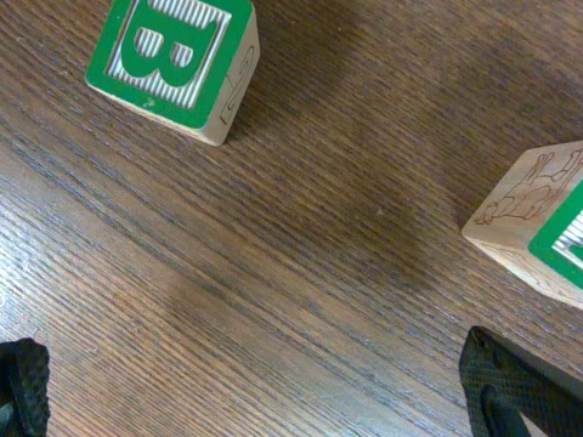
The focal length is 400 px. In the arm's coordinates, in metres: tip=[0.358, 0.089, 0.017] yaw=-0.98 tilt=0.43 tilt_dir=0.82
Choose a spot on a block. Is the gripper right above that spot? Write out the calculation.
Block: pixel (175, 58)
Where the gripper would land: (248, 327)
Error right in the picture ≈ -0.014 m
Error up in the picture ≈ 0.069 m
Picture right, in the arm's axes = (cos(yaw), sin(yaw)) = (cos(-0.98), sin(-0.98)) = (0.557, -0.830)
Picture up, in the arm's axes = (-sin(yaw), cos(yaw)) = (0.830, 0.557)
Move = error right × picture right + error up × picture up = -0.014 × (0.557, -0.830) + 0.069 × (0.830, 0.557) = (0.049, 0.050) m
Target = tip + move = (0.358, 0.089) + (0.049, 0.050) = (0.407, 0.139) m
Distance to move = √(0.049² + 0.050²) = 0.070 m
Lined up (within 0.02 m)? 0.070 ≥ 0.02, so no
